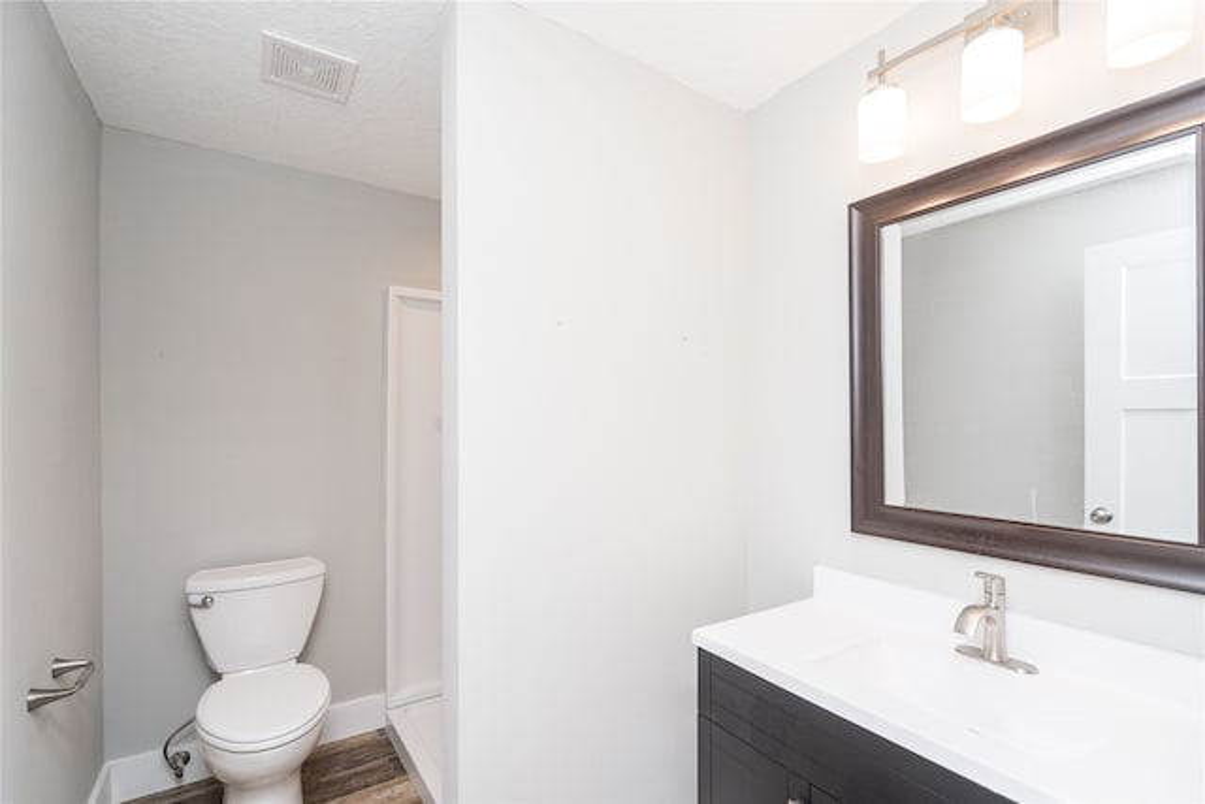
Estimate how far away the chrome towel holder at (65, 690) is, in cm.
125.6
